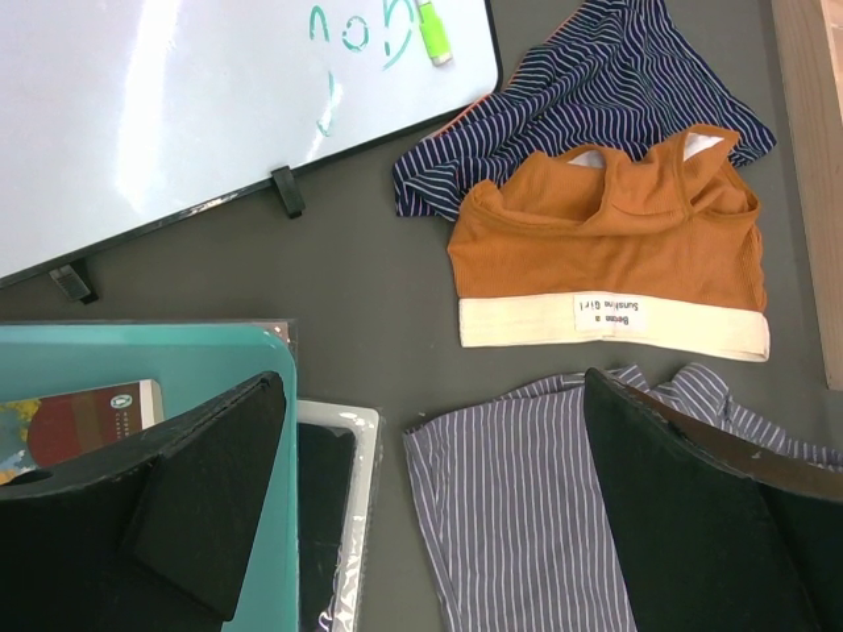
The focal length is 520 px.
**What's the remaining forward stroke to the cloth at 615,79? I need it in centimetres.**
36.9 cm

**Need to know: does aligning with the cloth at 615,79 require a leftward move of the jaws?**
no

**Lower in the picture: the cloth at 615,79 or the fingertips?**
the fingertips

